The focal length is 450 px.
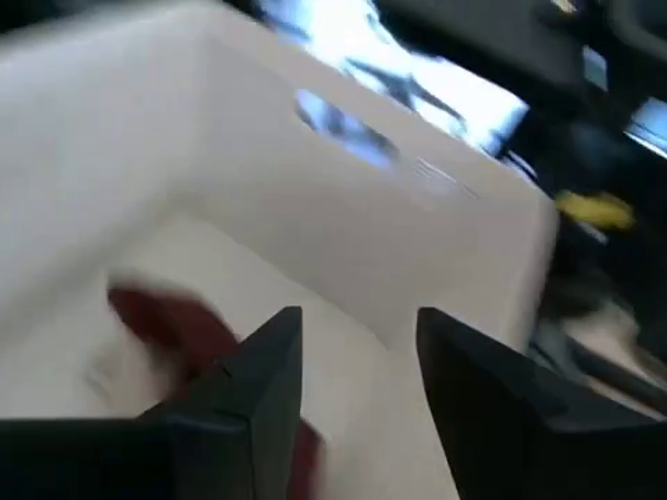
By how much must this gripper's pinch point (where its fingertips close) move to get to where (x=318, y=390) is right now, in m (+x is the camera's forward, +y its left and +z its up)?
(0.276, 0.020, -0.103)

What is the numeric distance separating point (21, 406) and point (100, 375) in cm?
5.4

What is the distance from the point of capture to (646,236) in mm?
276

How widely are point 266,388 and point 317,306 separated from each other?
37.5cm

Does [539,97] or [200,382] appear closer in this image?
[200,382]

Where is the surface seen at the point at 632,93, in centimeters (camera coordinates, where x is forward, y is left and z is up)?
(61.4, -40.6, 21.2)

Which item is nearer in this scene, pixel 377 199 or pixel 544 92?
pixel 377 199

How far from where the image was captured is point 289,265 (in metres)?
0.440

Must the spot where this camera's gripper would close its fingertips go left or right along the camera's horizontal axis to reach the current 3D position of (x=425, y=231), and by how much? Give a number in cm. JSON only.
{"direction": "right", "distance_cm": 6.3}

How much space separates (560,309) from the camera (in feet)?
1.304

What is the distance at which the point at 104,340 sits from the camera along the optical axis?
14.14 inches

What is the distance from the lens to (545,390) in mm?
66

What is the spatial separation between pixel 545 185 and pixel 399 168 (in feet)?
0.790

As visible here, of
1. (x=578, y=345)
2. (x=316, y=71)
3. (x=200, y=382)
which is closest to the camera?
(x=200, y=382)

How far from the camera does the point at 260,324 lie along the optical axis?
40.8 centimetres

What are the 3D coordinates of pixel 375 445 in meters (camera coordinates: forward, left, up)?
(0.344, -0.032, -0.150)

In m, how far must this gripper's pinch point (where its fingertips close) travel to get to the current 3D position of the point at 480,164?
0.224

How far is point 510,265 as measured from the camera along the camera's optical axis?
0.977 feet

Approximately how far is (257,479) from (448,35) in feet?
2.382

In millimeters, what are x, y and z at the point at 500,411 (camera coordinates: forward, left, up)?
(68, -25, -24)

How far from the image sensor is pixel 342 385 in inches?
15.54

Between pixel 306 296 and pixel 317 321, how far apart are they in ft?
0.093

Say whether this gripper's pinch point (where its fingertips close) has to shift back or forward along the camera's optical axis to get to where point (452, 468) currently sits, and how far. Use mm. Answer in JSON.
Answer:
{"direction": "back", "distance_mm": 23}

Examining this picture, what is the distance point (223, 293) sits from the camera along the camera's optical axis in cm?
41.6

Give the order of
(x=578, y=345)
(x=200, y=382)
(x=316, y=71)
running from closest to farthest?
(x=200, y=382) → (x=316, y=71) → (x=578, y=345)

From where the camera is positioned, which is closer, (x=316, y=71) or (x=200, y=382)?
(x=200, y=382)

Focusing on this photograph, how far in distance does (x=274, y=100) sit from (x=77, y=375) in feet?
0.857
